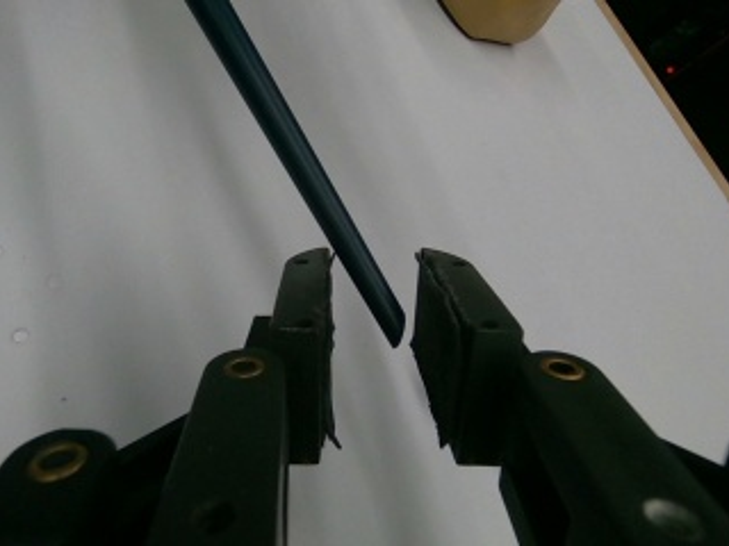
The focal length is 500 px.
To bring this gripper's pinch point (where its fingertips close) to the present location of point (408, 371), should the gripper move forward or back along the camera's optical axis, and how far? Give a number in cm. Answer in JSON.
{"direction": "forward", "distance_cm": 4.4}

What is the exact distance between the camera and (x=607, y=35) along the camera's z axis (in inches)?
15.73

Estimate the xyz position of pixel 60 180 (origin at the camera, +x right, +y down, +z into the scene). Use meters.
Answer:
(-0.081, -0.025, 0.126)

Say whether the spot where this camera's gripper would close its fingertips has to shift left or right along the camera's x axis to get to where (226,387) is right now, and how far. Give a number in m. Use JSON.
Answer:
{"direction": "left", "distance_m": 0.019}

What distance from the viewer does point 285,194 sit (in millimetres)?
164

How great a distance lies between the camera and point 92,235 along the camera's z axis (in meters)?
0.124

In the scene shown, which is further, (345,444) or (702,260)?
(702,260)

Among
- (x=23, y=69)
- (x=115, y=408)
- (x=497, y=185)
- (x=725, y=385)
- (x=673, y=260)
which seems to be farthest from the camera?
(x=673, y=260)

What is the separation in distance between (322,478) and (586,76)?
326mm

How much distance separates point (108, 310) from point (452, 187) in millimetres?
144

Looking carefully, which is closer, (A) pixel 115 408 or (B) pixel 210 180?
(A) pixel 115 408

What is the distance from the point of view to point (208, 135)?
0.518 feet

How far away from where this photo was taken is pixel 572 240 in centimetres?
24.0

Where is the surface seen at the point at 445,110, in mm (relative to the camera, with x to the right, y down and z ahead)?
(37, -76, 235)

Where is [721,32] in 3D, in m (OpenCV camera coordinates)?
(1.125, -0.762, 1.637)

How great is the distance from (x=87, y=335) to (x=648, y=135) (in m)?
0.363

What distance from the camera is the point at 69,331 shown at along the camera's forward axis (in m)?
0.112

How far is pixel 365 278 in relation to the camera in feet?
0.307

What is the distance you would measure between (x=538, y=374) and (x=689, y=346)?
224mm

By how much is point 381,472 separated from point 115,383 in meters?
0.074

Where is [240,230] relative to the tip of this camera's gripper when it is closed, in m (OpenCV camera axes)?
(-0.039, -0.019, 0.036)

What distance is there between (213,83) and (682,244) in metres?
0.273

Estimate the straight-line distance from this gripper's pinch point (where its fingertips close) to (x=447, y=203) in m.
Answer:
0.103

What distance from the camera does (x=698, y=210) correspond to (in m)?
0.333

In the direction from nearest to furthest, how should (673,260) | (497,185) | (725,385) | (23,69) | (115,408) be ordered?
(115,408)
(23,69)
(497,185)
(725,385)
(673,260)

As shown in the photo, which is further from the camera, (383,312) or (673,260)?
(673,260)

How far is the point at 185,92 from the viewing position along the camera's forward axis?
0.161m
